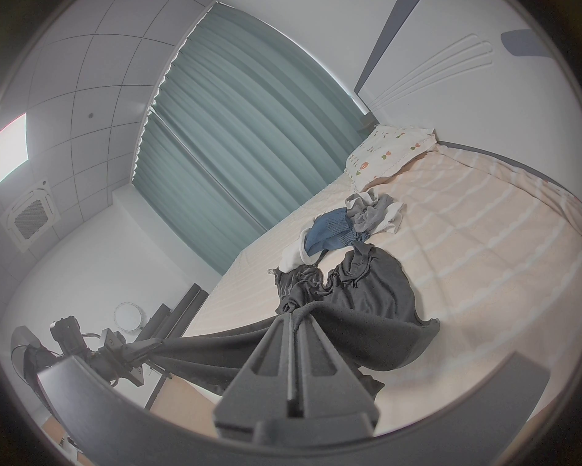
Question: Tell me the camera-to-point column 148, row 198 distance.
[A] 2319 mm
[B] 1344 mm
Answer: A

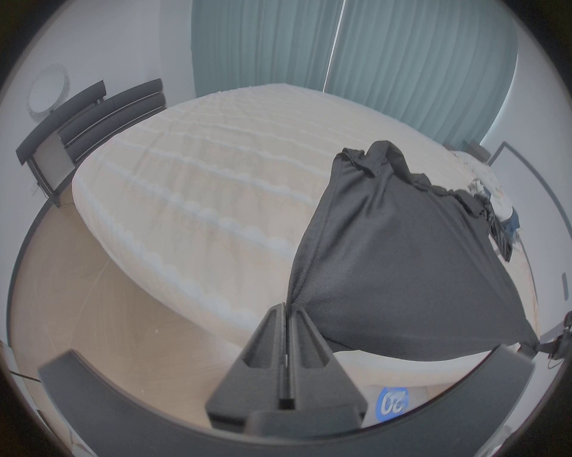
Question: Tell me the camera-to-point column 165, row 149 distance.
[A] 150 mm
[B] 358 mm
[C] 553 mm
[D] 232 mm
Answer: D

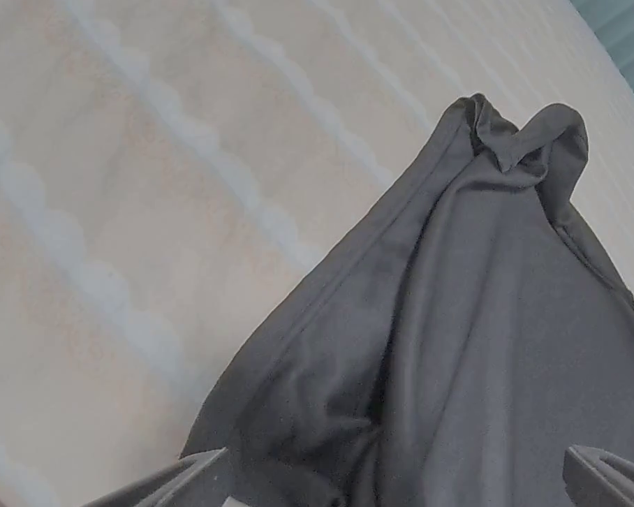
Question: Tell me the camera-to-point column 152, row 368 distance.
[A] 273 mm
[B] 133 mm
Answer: B

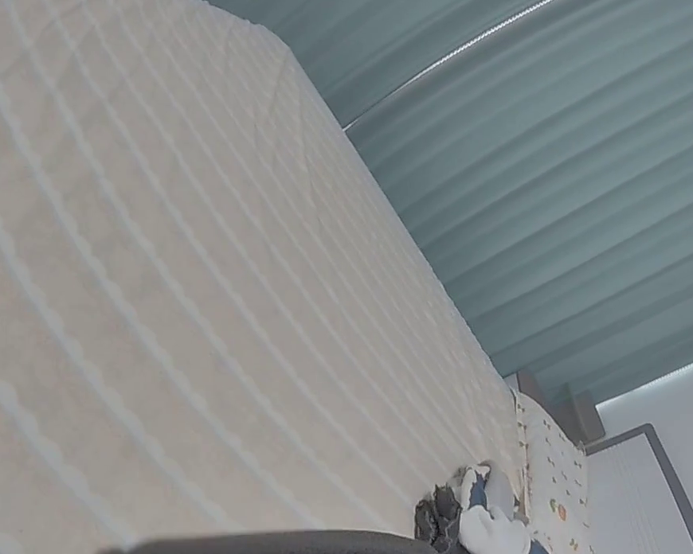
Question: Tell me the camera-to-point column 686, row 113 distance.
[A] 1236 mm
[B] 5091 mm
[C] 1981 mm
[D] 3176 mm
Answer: A

